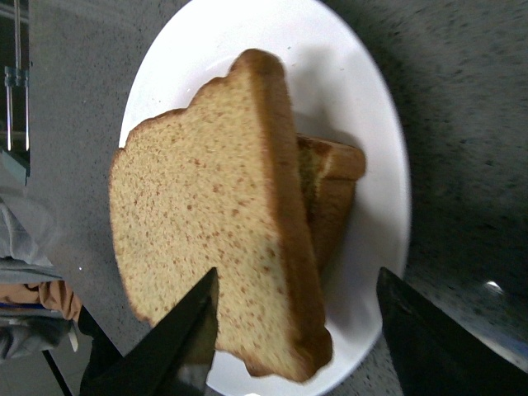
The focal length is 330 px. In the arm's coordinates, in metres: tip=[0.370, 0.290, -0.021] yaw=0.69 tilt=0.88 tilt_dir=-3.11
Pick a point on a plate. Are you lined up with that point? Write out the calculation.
Plate: pixel (341, 101)
Spot straight below the gripper: (313, 269)
Error right in the picture ≈ -0.006 m, after correcting for the viewing angle (in raw pixels, the point is right of the landing spot)
Error up in the picture ≈ 0.062 m
Picture right, in the arm's axes = (cos(yaw), sin(yaw)) = (cos(0.69), sin(0.69)) = (0.771, 0.637)
Picture up, in the arm's axes = (-sin(yaw), cos(yaw)) = (-0.637, 0.771)
Move = error right × picture right + error up × picture up = -0.006 × (0.771, 0.637) + 0.062 × (-0.637, 0.771) = (-0.044, 0.044) m
Goal = tip + move = (0.370, 0.290) + (-0.044, 0.044) = (0.326, 0.334) m
Distance to move = √((-0.044)² + 0.044²) = 0.062 m
Lined up (within 0.02 m)? 0.062 ≥ 0.02, so no
